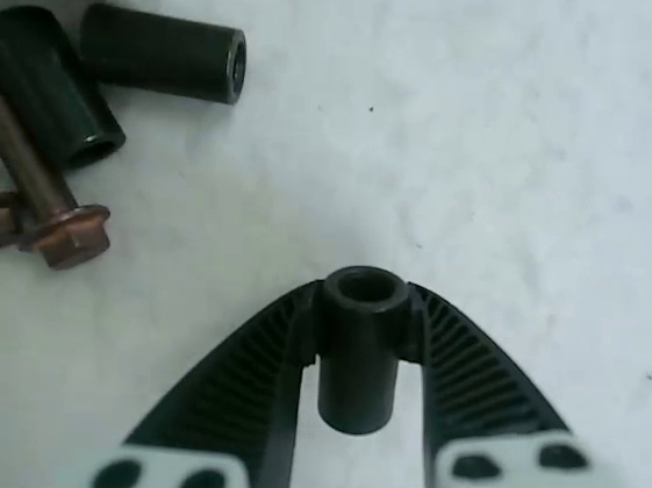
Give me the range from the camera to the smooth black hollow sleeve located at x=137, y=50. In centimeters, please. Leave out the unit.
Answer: 13.0
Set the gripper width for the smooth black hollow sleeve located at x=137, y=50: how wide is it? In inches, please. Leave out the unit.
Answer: 0.7
